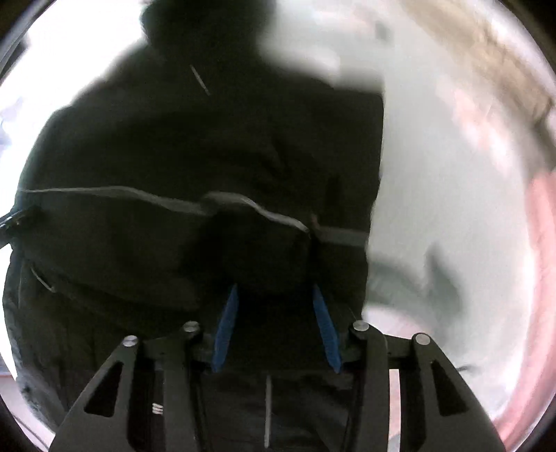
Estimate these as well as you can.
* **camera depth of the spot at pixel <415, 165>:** 19 centimeters
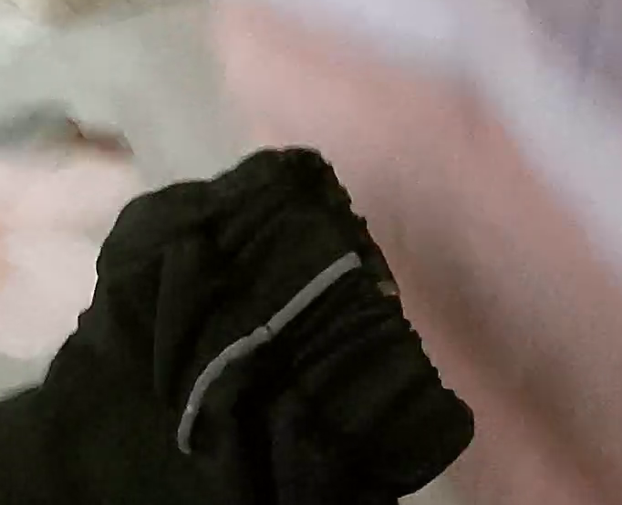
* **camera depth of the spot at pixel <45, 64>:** 45 centimeters
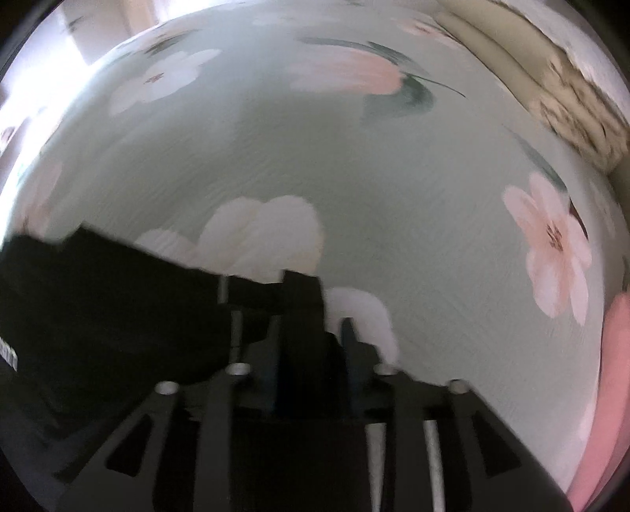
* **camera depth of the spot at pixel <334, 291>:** 15 centimeters
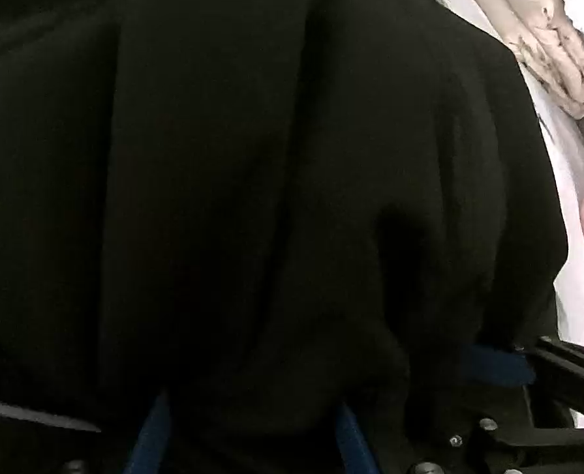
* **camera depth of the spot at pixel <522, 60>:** 78 centimeters
